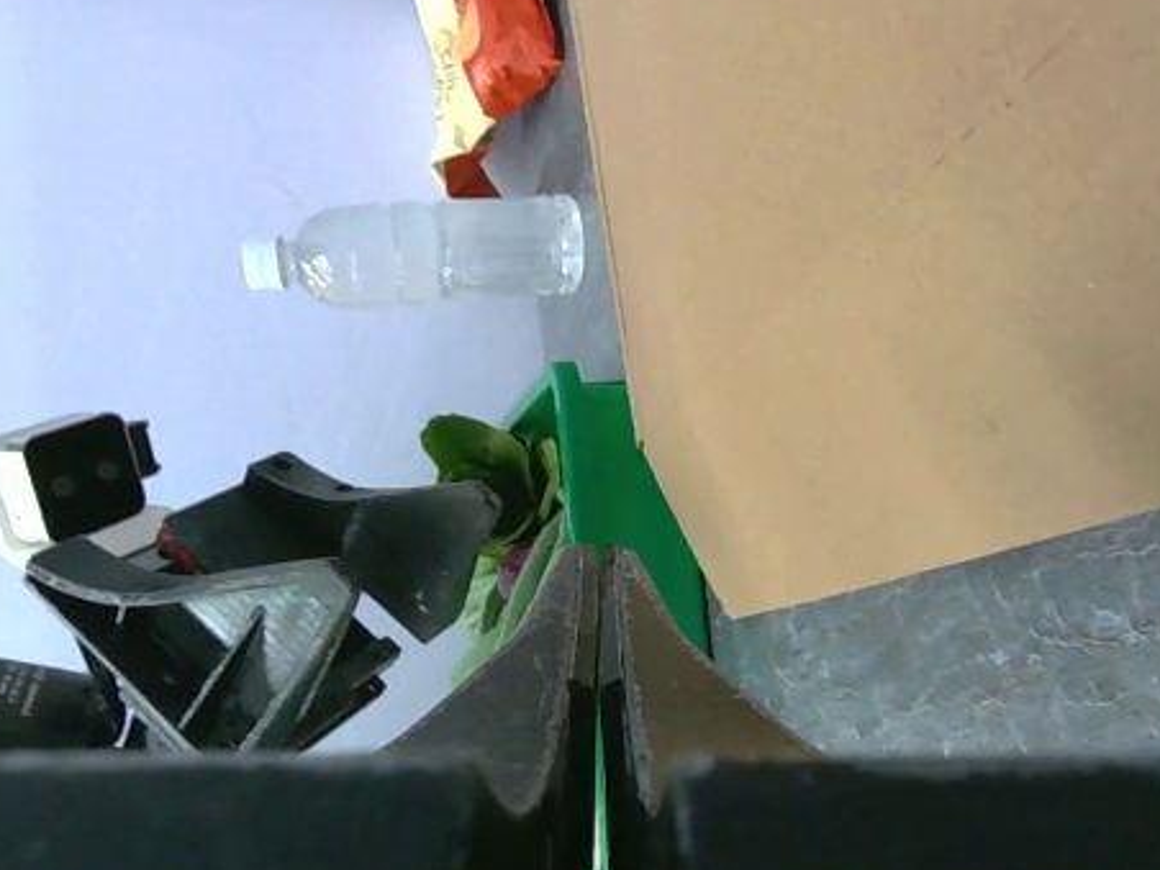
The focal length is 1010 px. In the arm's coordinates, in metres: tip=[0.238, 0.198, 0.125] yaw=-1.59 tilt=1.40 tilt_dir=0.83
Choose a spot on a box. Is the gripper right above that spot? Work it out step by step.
Box: at (1017, 150)
Where the gripper would land: (944, 548)
Gap right in the image ~ 0.020 m
Gap up in the image ~ 0.060 m
Image right, in the arm's axes = (cos(yaw), sin(yaw)) = (cos(-1.59), sin(-1.59)) = (-0.019, -1.000)
Image up, in the arm's axes = (-sin(yaw), cos(yaw)) = (1.000, -0.019)
Move = gap right * image right + gap up * image up = 0.020 * (-0.019, -1.000) + 0.060 * (1.000, -0.019) = (0.060, -0.021) m
Target = tip + move = (0.238, 0.198) + (0.060, -0.021) = (0.298, 0.177) m
Length of the move = sqrt(0.060**2 + (-0.021)**2) = 0.064 m
Lined up (within 0.02 m)? 0.064 >= 0.02, so no
